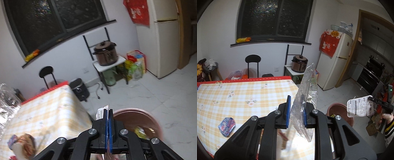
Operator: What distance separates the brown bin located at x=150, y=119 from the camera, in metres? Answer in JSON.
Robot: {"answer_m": 0.33}
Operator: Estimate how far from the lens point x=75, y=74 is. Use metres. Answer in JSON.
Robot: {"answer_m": 1.62}
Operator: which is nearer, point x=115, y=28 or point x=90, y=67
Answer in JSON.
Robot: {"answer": "point x=115, y=28"}
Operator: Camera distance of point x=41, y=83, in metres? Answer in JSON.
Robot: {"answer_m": 1.48}
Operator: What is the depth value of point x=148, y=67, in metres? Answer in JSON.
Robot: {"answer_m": 1.50}
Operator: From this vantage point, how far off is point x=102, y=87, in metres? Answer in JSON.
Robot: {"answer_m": 1.65}
